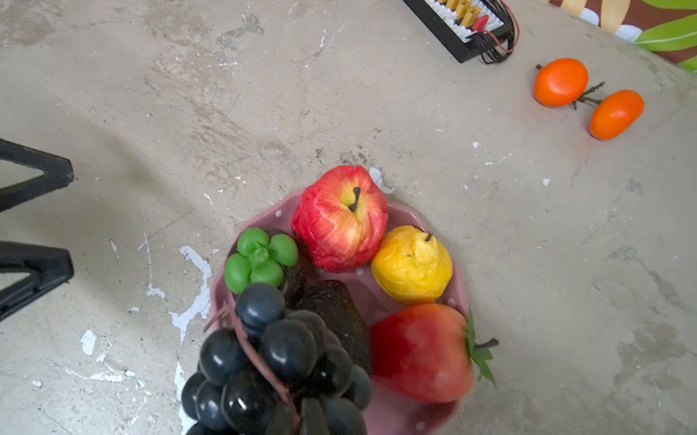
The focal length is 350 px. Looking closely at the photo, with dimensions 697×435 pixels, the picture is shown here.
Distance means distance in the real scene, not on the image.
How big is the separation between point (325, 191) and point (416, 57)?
0.24 meters

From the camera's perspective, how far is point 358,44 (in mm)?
400

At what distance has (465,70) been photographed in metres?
0.41

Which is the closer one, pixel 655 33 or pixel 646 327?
pixel 646 327

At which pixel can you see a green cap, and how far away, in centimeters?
(260, 258), 21.6 centimeters

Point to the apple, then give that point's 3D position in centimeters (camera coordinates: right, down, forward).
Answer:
(338, 218), at (-0.8, 0.1, 22.9)

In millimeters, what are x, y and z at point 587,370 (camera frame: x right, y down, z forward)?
(183, 113, 305)

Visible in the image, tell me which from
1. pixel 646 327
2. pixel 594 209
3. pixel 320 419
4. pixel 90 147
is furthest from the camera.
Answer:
pixel 594 209

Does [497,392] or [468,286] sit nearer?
[497,392]

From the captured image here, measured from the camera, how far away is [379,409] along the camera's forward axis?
9.99 inches

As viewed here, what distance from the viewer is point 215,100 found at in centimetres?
34.0

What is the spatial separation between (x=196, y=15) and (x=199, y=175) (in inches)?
7.76

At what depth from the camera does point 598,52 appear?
0.45 meters

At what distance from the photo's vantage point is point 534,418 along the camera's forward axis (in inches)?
11.14

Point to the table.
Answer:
[172,79]

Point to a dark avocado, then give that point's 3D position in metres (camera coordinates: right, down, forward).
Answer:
(338, 319), at (-0.008, 0.061, 0.221)

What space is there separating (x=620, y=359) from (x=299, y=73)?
37.0 cm

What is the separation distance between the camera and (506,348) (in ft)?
0.98

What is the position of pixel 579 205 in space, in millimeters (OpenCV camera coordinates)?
(210, -9, 366)

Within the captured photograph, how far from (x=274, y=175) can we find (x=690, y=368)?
14.50 inches

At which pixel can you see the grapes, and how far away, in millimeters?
(268,362), 99 millimeters

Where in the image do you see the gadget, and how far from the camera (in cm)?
(453, 6), 42.3 cm

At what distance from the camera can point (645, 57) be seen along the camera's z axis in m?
0.46
